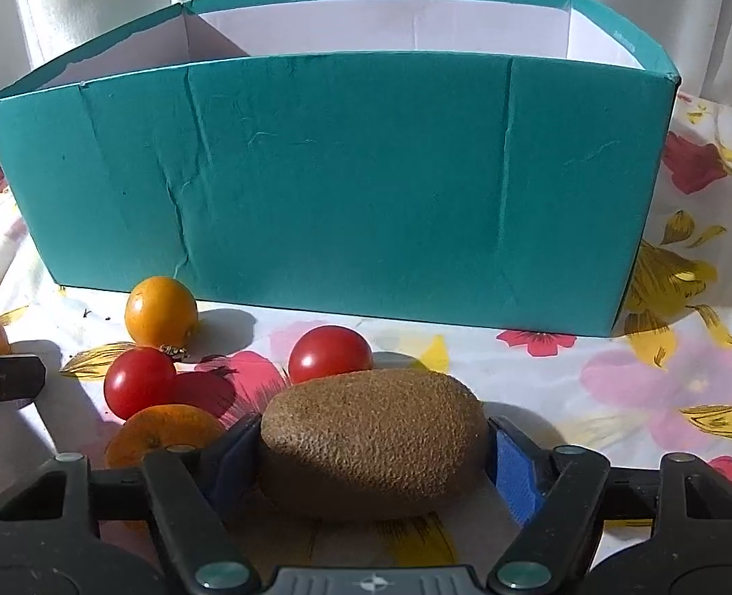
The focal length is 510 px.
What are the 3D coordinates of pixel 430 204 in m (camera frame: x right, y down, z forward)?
(0.022, -0.031, 0.170)

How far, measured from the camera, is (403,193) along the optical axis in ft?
0.555

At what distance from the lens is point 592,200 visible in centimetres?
15.6

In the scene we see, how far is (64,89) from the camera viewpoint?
0.531ft

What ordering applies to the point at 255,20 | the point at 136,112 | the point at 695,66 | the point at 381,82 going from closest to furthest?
1. the point at 381,82
2. the point at 136,112
3. the point at 255,20
4. the point at 695,66

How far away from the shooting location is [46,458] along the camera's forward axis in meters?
0.166

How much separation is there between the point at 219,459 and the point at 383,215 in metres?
0.105

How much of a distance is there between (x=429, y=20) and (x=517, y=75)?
211 mm

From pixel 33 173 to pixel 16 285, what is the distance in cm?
9.1

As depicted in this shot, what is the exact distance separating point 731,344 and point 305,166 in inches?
7.63

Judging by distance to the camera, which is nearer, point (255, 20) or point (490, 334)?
point (490, 334)

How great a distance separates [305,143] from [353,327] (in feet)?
0.264

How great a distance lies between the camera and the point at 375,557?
0.138 m

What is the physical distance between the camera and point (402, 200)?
171 millimetres

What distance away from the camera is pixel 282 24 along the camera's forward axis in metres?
0.327

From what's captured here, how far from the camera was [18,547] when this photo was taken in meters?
0.053

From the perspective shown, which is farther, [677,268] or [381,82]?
[677,268]

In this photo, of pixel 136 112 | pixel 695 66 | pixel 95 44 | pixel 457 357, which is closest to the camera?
pixel 136 112

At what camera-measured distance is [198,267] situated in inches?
8.38

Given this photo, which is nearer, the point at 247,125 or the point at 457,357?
the point at 247,125

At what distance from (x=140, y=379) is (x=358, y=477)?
96 mm

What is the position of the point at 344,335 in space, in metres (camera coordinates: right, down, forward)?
(-0.008, 0.013, 0.177)

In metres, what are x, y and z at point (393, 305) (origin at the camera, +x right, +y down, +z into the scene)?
(0.011, 0.003, 0.205)
